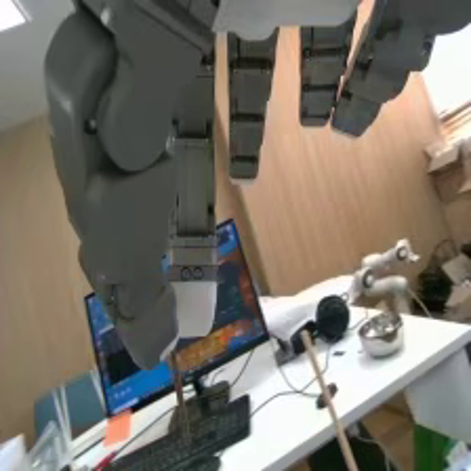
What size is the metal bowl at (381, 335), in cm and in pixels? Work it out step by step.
Physical size ≈ 9.9 cm
Edge pixels: (381, 314), (381, 356)
Size in pixels = 356 - 314 = 42 px
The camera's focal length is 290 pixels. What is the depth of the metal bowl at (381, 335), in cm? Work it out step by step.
Depth = focal length * physical size / size in pixels = 290 * 9.9 / 42 = 68.4 cm
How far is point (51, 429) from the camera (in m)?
0.900
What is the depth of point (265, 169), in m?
2.540
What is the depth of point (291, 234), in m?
2.526
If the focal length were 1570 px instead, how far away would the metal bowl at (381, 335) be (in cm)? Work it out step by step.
Depth = focal length * physical size / size in pixels = 1570 * 9.9 / 42 = 370.1 cm
